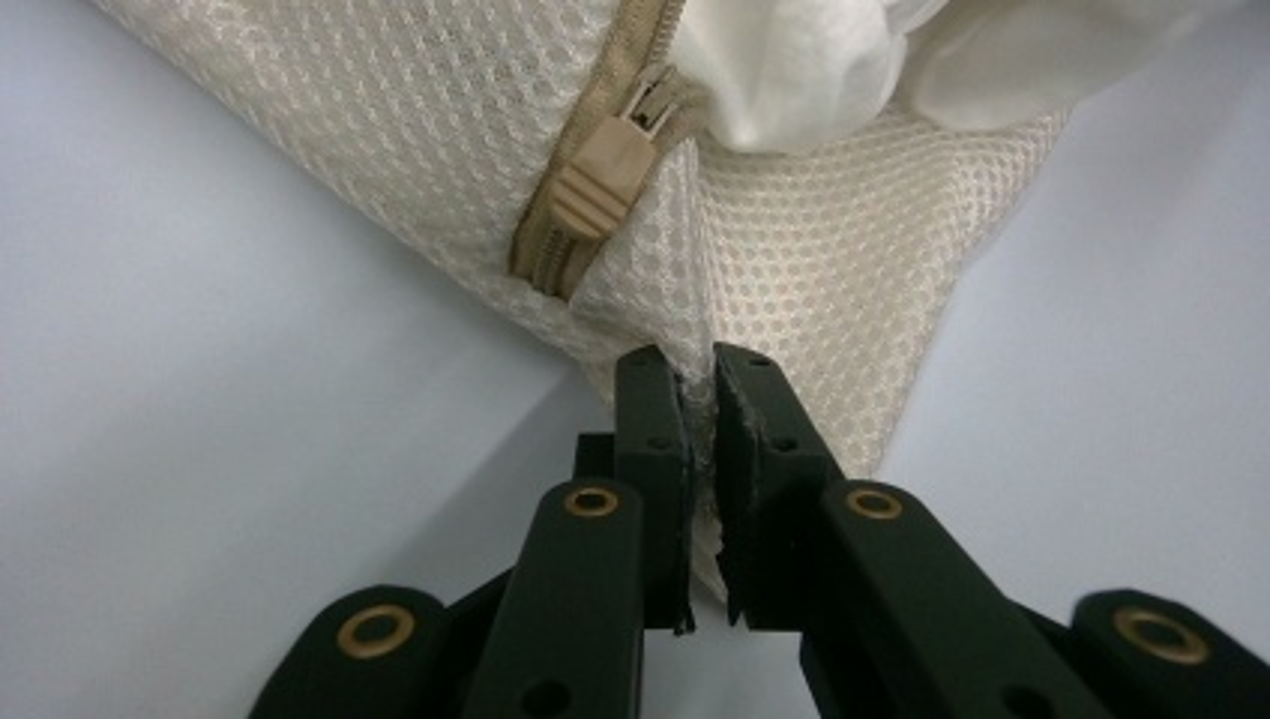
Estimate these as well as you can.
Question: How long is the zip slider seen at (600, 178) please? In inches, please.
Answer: Roughly 1.0 in.

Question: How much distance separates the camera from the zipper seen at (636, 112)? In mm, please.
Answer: The depth is 86 mm.

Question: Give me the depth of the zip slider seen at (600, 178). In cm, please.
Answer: I'd say 8.6 cm.

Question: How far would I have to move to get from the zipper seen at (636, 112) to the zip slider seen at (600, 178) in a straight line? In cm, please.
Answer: approx 1.0 cm

